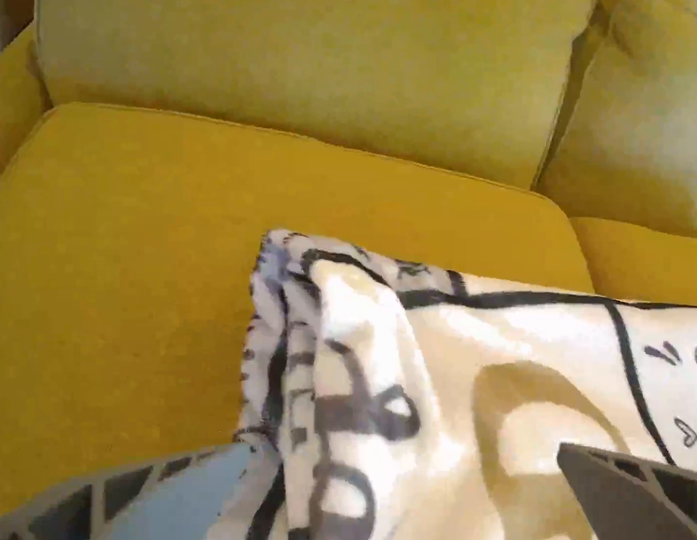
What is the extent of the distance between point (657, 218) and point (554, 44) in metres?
0.311

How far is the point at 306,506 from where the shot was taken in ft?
0.733

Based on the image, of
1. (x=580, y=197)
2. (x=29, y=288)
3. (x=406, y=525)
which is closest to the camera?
(x=406, y=525)

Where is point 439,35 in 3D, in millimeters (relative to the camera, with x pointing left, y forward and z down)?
(-98, 526, -263)

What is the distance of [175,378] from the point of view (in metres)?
0.299

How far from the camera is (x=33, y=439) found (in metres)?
0.262

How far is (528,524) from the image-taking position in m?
0.221

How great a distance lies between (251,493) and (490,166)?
1.652 feet

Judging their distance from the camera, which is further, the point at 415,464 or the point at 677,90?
the point at 677,90

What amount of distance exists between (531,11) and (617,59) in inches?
6.18

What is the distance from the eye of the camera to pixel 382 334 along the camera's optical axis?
0.802 feet

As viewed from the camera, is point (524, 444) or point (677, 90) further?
point (677, 90)

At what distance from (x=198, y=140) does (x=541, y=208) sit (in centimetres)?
38.7

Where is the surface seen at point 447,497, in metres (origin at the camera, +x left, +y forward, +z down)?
(-0.047, 0.219, 0.111)

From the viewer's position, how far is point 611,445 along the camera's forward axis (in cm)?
26.9

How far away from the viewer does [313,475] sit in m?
0.209

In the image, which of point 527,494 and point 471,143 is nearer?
point 527,494

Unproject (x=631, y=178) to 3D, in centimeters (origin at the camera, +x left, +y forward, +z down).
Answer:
(-40.7, 64.9, -13.9)

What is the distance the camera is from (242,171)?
44.5cm

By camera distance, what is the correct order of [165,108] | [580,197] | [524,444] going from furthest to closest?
[580,197] > [165,108] > [524,444]

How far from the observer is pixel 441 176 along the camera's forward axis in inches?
21.00

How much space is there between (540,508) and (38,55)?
26.63 inches

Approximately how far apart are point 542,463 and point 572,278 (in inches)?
11.45
